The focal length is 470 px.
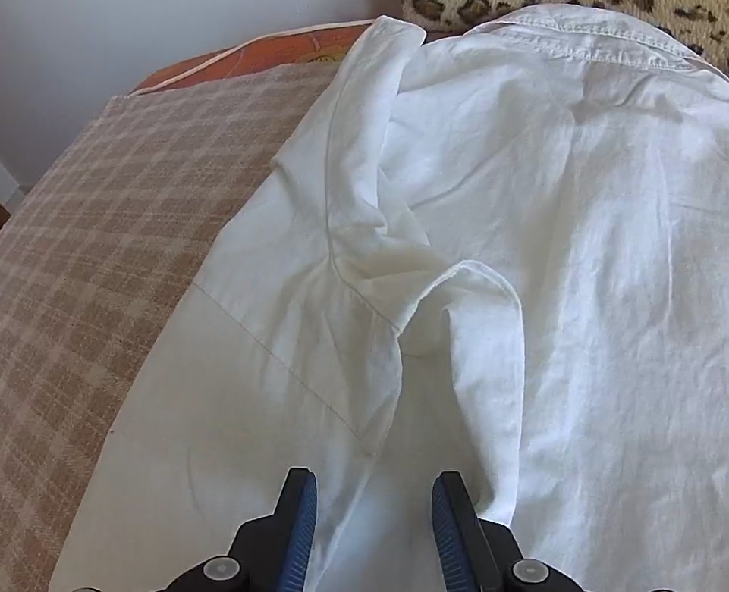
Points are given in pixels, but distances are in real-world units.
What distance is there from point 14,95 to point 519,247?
121.1 cm

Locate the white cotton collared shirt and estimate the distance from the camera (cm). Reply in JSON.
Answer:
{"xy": [667, 326], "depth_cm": 13.2}

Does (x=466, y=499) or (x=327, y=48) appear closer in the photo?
(x=466, y=499)

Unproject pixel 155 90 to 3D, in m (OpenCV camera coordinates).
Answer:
(-0.216, -0.222, 0.425)

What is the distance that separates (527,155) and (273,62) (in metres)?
0.27

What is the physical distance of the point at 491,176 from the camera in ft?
0.63

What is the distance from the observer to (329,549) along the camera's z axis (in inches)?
4.38

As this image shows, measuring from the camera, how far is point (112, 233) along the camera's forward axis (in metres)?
0.27

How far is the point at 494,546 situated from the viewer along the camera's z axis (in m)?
0.08

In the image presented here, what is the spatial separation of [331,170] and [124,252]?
0.15m

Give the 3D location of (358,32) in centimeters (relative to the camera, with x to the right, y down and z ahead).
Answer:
(-0.5, -22.9, 35.9)

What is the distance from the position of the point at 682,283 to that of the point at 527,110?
0.12 metres

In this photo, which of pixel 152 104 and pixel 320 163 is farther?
pixel 152 104

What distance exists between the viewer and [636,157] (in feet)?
0.59

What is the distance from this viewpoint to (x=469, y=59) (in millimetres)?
246

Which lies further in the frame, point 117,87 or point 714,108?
point 117,87

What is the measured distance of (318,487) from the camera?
0.12 metres

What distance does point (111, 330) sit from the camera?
0.21m
